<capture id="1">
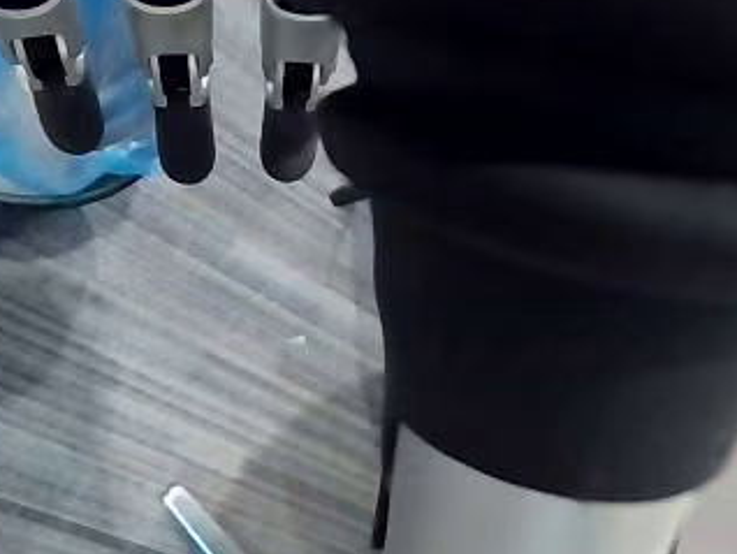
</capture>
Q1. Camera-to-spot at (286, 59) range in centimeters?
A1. 14.4 cm

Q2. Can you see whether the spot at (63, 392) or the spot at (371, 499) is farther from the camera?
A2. the spot at (371, 499)

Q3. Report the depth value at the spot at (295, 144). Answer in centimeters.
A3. 17.3 cm

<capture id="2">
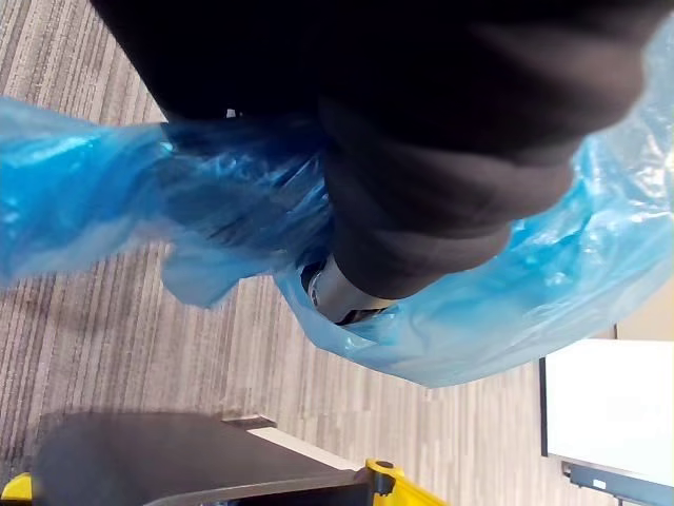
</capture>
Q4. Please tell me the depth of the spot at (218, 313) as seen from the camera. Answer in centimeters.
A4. 62.4 cm

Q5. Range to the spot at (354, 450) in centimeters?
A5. 86.2 cm

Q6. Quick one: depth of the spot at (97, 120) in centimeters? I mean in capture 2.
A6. 50.6 cm

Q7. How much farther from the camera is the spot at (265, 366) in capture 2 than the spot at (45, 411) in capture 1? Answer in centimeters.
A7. 11.6 cm

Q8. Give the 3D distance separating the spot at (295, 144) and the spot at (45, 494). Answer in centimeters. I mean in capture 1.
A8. 51.7 cm

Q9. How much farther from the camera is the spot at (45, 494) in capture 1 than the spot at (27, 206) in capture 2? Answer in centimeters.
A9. 47.5 cm

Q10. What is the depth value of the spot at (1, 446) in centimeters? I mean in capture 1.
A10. 55.3 cm

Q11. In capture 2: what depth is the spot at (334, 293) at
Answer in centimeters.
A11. 10.9 cm

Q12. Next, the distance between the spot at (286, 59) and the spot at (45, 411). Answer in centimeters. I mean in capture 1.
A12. 52.6 cm

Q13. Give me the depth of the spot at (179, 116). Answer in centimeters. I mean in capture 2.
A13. 9.2 cm

